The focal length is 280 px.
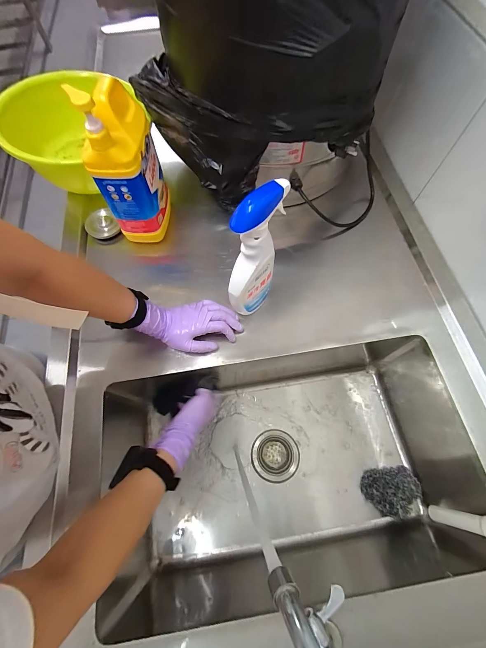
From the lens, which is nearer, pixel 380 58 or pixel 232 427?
pixel 380 58

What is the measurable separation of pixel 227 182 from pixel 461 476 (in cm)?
81.8

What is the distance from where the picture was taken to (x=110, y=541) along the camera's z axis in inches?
11.83

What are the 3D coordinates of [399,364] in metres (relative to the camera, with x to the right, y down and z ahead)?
(0.401, 0.105, 0.707)

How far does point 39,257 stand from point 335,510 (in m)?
0.728

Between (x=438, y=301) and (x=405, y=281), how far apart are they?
7.3cm

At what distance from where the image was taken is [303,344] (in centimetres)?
52.8

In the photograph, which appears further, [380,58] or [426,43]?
[426,43]

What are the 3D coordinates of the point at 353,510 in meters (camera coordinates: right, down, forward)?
(0.247, 0.419, 0.620)

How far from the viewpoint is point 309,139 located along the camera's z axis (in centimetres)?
52.4

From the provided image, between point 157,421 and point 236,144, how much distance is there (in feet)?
2.170

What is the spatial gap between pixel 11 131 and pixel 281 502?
1132mm

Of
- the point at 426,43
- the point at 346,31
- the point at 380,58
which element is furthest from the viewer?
the point at 426,43

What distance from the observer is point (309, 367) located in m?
0.721

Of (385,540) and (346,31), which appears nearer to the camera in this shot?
(346,31)

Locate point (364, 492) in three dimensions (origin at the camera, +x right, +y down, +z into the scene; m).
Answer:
(0.276, 0.383, 0.629)

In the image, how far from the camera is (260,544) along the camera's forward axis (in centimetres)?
58.4

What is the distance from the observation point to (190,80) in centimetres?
55.8

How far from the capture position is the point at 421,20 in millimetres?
538

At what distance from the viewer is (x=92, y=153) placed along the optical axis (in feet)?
1.431

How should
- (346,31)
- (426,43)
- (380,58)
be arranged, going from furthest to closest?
1. (426,43)
2. (380,58)
3. (346,31)

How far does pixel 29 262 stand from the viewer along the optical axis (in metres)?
0.308

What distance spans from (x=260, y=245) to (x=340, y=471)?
570 mm
